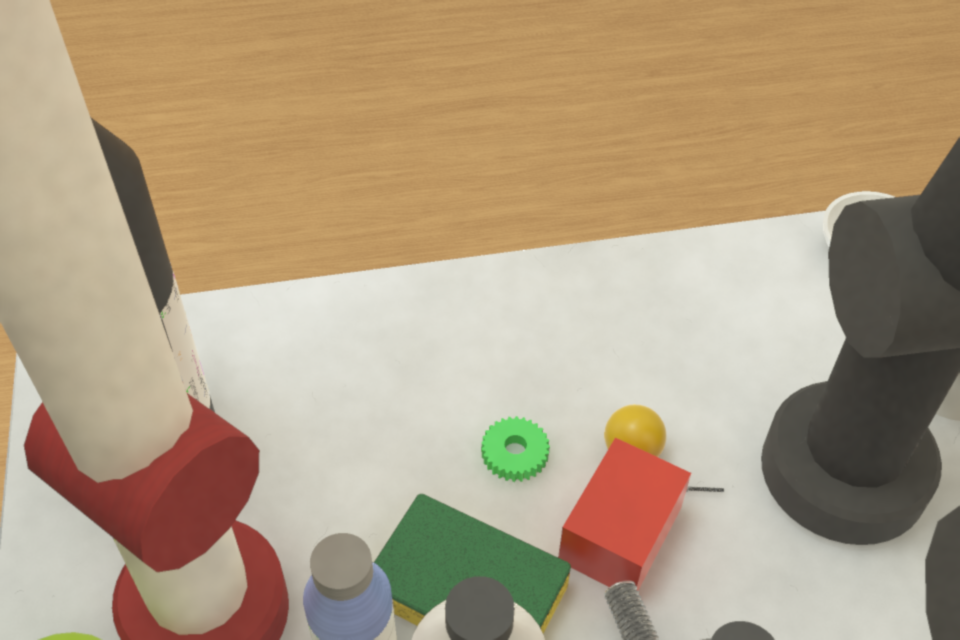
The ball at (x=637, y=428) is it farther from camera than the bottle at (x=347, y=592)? yes
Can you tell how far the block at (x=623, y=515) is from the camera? approx. 25.9 inches
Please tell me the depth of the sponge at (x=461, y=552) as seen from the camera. approx. 25.9 inches
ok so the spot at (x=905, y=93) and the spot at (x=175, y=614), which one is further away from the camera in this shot the spot at (x=905, y=93)
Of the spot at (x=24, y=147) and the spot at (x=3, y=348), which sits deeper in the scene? the spot at (x=3, y=348)
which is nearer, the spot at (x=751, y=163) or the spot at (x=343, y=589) the spot at (x=343, y=589)
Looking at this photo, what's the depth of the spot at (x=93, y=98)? approx. 83.3 inches
